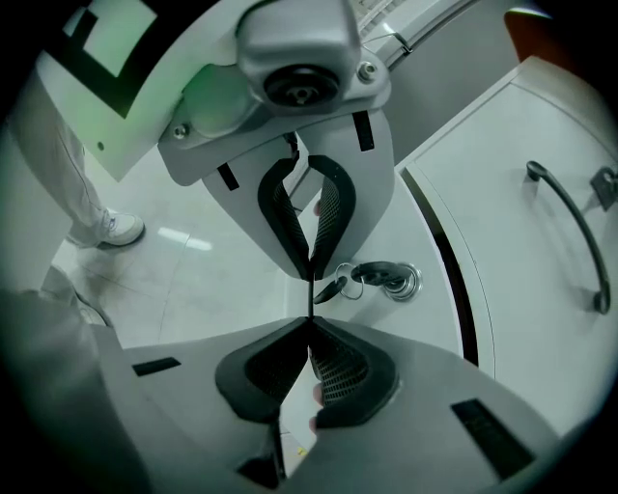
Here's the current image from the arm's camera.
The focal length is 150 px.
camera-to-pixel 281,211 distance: 10 cm
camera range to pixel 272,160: 8 cm
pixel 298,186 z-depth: 53 cm
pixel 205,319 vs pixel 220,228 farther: pixel 220,228
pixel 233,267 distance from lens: 41 cm
